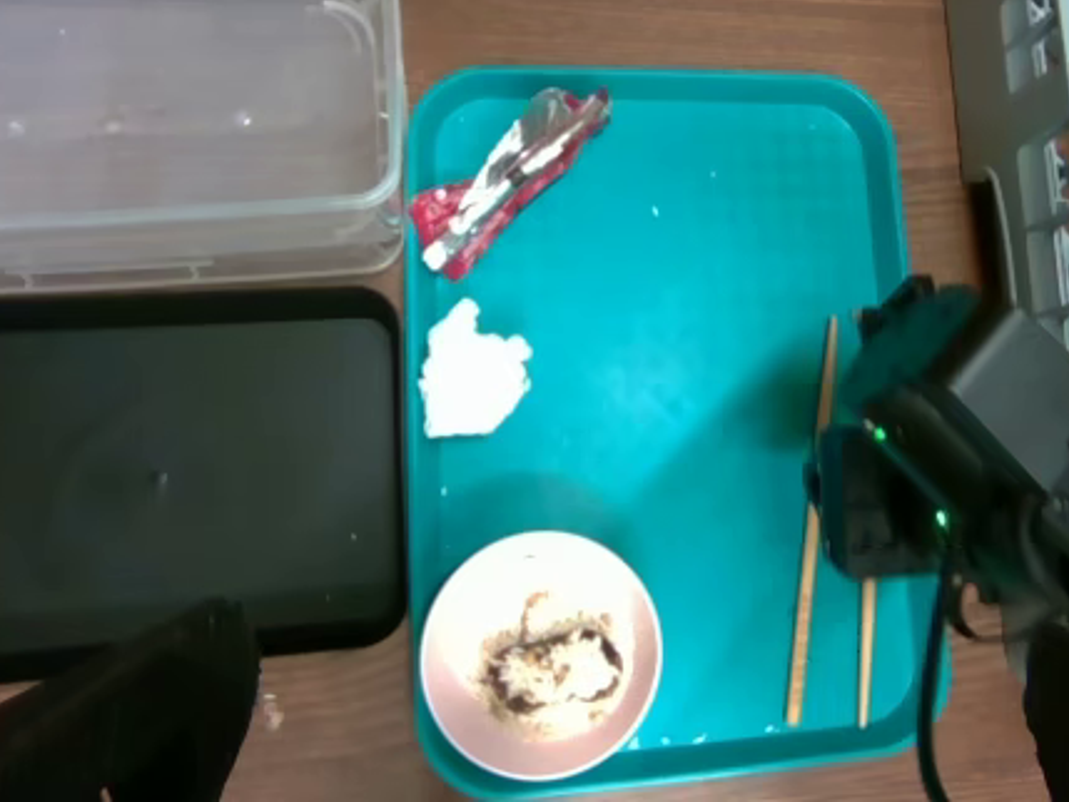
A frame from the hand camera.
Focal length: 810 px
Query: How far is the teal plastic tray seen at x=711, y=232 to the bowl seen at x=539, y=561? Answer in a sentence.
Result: It comes to 22.2 cm.
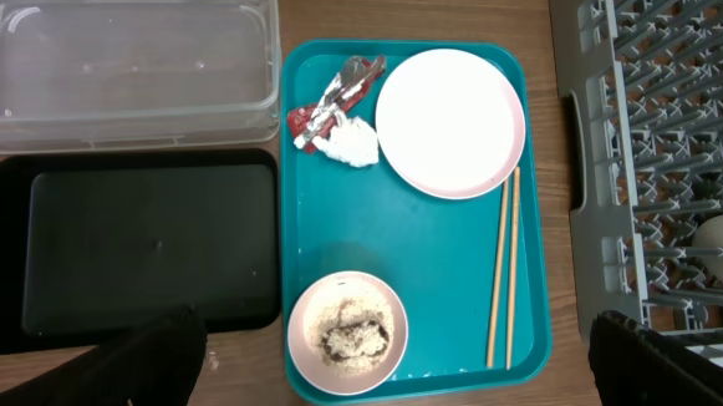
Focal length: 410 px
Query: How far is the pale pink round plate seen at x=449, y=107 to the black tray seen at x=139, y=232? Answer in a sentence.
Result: It comes to 37.9 cm.
